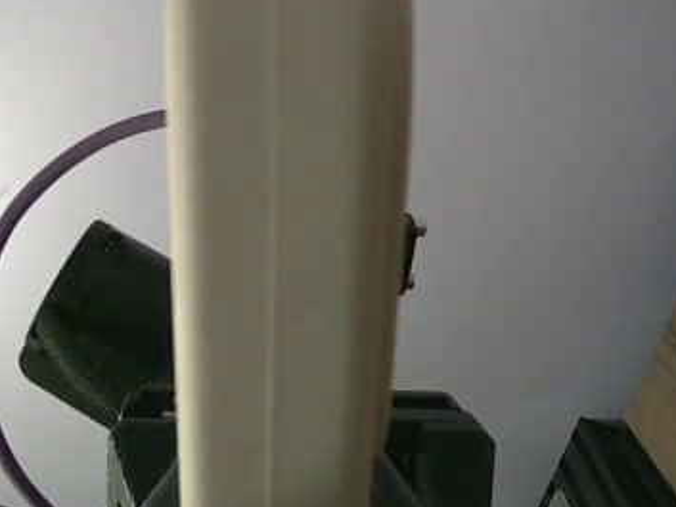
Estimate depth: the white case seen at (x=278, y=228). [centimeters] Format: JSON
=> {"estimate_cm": 4.7}
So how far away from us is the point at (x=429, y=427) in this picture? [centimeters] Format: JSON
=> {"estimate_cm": 20.3}
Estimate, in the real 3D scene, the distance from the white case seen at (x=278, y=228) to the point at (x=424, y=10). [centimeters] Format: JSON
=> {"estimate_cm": 58.8}
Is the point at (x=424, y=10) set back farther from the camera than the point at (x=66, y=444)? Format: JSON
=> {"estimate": false}
